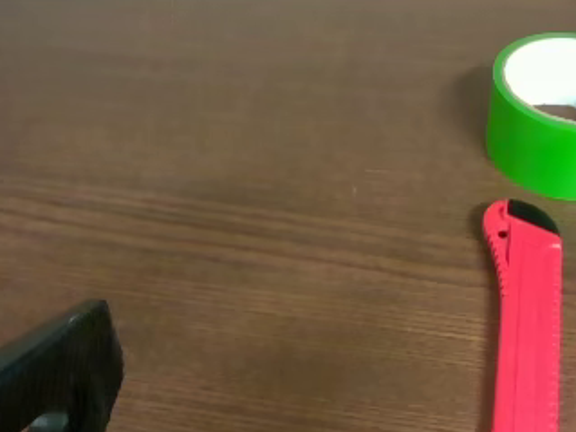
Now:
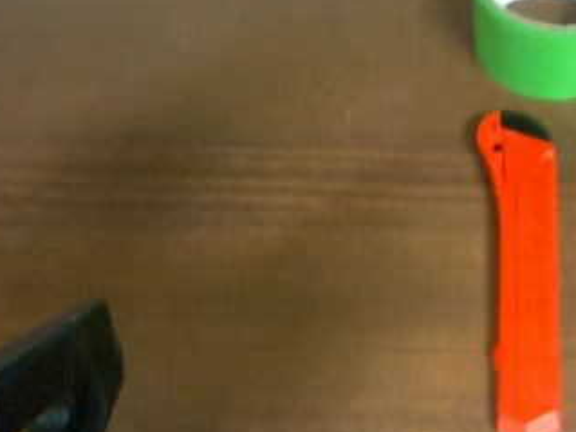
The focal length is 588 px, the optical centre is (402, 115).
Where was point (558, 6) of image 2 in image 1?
[570, 112]
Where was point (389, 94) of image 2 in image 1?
[397, 174]
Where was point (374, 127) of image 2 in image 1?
[379, 203]
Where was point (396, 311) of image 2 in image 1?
[382, 389]
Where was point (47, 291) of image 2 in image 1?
[7, 324]
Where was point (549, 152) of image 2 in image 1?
[555, 244]
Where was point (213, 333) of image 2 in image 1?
[180, 390]
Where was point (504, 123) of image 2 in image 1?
[511, 211]
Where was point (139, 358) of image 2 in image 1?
hidden
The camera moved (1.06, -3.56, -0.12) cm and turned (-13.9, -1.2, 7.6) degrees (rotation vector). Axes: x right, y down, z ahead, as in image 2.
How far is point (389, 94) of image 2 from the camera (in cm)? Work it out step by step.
Match in image 1: (397, 174)
Lens distortion: small
Corrected for the turn = (397, 174) rotated by (13.9, 1.2, -7.6) degrees = (408, 30)
Shift in y = 30 - 94 = -64 px
Pixels from centre = 30 - 115 = -85 px
Depth = (focal length × move down - pixels from centre × move ahead) / shift = (588 × (-3.56) - (-85) × (-0.12)) / (-64) = (-2093.28 - 10.2) / (-64) = -2103.48 / (-64) = 32.9 cm
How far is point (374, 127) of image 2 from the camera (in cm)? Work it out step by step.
Match in image 1: (379, 203)
Lens distortion: small
Corrected for the turn = (379, 203) rotated by (13.9, 1.2, -7.6) degrees = (394, 61)
Shift in y = 61 - 127 = -66 px
Pixels from centre = 61 - 115 = -54 px
Depth = (focal length × move down - pixels from centre × move ahead) / shift = (588 × (-3.56) - (-54) × (-0.12)) / (-66) = (-2093.28 - 6.48) / (-66) = -2099.76 / (-66) = 31.8 cm
